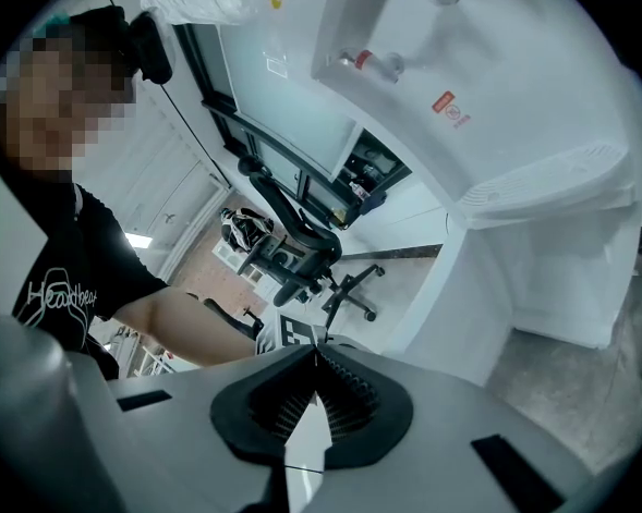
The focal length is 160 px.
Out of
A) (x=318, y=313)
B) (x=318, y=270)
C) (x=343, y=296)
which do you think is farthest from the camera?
(x=318, y=313)

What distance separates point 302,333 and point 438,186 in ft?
0.940

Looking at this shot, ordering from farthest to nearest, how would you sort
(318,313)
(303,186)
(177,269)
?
(177,269) > (303,186) > (318,313)

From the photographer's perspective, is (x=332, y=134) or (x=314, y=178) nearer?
(x=332, y=134)

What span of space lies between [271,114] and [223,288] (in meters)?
3.052

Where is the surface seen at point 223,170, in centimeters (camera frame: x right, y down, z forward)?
(-171.6, -155.7, 252.0)

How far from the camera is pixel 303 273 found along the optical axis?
950 millimetres

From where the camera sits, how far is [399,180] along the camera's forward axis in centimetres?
96.4

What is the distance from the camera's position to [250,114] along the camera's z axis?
50.86 inches

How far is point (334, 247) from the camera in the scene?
100.1 cm

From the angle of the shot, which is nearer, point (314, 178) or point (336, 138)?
point (336, 138)

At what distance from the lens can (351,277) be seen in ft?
4.828

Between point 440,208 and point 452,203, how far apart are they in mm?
442

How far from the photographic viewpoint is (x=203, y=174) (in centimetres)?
252.2

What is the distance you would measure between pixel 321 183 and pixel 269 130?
749 millimetres

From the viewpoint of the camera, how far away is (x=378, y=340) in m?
0.764

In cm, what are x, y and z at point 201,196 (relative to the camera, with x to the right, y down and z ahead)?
(-241.4, -124.1, 281.4)

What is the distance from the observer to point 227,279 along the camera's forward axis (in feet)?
9.945

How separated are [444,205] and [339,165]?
126.6cm

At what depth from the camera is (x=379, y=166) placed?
118.6cm

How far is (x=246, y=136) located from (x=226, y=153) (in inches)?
40.30

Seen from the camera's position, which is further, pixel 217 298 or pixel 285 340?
pixel 217 298

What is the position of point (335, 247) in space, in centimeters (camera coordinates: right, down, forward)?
(8.6, -5.4, 100.4)
